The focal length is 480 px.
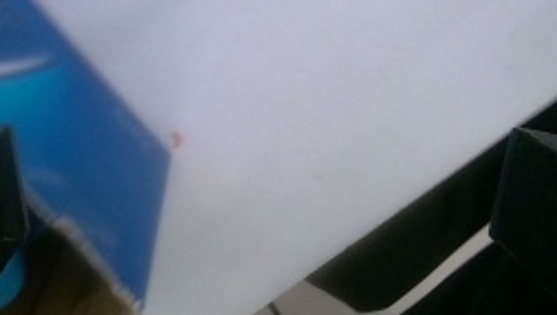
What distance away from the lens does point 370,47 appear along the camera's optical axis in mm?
317

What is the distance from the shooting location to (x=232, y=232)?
35.0 cm

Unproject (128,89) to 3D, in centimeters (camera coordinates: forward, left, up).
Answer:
(29.9, 9.7, 4.4)

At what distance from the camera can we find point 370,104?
0.332 metres

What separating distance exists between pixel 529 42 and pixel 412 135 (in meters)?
0.095

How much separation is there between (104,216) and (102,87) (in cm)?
12.9

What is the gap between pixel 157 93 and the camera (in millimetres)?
303

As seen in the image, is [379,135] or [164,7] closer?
[164,7]

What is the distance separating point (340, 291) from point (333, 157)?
0.671 feet

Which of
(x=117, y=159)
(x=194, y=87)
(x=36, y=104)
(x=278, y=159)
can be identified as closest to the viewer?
(x=36, y=104)

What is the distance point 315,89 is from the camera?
321 mm

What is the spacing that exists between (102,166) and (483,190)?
14.59 inches

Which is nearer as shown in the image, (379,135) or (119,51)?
(119,51)

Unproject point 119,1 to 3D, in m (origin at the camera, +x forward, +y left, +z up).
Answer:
(0.279, 0.098, 0.096)

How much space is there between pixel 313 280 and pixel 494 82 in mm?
261

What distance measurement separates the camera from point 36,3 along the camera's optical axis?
26.7 centimetres

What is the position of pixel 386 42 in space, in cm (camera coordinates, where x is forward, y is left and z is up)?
(31.8, -6.8, 7.5)

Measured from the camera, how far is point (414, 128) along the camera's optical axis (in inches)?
13.53

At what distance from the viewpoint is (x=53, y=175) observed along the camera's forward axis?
6.42 inches

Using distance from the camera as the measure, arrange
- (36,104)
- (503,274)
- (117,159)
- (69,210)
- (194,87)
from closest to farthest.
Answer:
(69,210) → (36,104) → (117,159) → (194,87) → (503,274)

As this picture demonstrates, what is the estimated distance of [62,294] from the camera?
229mm

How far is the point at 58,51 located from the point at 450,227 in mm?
378

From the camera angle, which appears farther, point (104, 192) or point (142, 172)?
point (142, 172)
